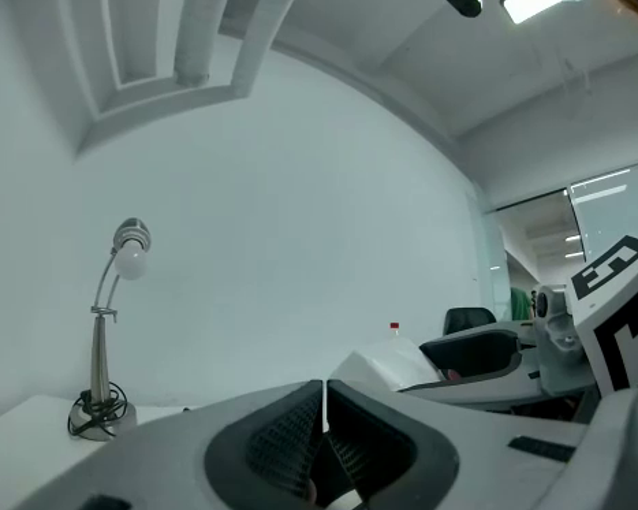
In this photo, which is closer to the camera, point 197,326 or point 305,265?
point 197,326

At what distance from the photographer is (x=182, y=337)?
471 millimetres

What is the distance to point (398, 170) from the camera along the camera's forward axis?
3.784ft

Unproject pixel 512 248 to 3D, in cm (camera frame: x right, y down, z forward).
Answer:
(361.8, -23.1, 301.6)

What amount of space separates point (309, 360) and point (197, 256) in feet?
1.562

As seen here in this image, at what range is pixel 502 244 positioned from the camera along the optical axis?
72.45 inches

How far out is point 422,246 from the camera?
108.9cm

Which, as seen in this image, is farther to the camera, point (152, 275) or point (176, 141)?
point (176, 141)

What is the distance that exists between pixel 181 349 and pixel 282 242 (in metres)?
0.442

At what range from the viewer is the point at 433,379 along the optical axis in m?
0.148

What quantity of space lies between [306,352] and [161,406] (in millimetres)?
462

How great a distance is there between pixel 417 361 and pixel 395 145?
1393 mm

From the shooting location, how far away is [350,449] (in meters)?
0.069

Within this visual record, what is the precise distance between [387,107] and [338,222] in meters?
1.570

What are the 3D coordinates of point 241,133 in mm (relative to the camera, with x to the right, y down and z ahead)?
(-292, -465, 712)

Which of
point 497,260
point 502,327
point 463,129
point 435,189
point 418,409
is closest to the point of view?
point 418,409

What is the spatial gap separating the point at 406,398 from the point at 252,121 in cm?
95.5

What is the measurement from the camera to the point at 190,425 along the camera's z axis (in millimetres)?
48

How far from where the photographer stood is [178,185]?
56.3 cm

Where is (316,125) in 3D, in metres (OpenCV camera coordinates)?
(-0.015, -0.618, 0.912)

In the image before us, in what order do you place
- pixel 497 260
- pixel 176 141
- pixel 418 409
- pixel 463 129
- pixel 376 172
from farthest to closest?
pixel 463 129 > pixel 497 260 > pixel 376 172 > pixel 176 141 > pixel 418 409

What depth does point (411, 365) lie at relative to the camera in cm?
15.0

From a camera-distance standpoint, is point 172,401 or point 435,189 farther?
point 435,189
